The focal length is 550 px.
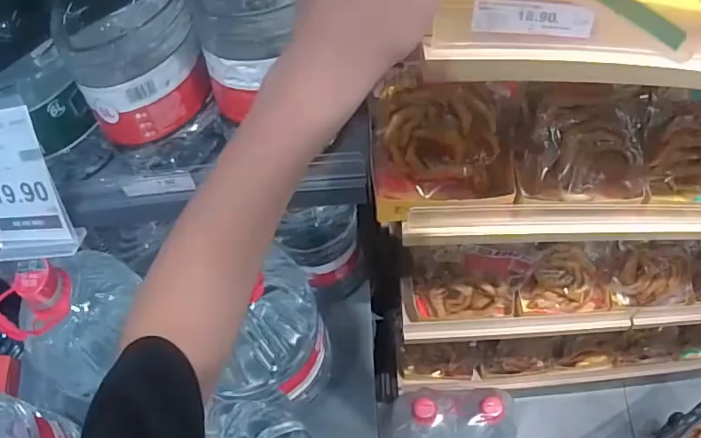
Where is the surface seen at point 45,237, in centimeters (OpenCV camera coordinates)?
(-41.8, 1.2, 66.3)

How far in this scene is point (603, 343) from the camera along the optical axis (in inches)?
51.84

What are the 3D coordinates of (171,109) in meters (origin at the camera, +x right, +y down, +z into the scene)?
(-0.209, -0.129, 0.603)

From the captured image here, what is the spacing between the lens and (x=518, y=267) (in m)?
0.93

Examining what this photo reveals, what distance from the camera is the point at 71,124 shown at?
0.64 metres

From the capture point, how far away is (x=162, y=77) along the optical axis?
1.845 feet

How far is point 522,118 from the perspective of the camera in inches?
26.66

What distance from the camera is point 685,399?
1.38 metres

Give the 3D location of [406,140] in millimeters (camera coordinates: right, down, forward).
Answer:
(68, -97, 669)

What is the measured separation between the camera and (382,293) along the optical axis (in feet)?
4.92

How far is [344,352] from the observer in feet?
3.24

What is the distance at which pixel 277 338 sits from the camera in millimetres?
768
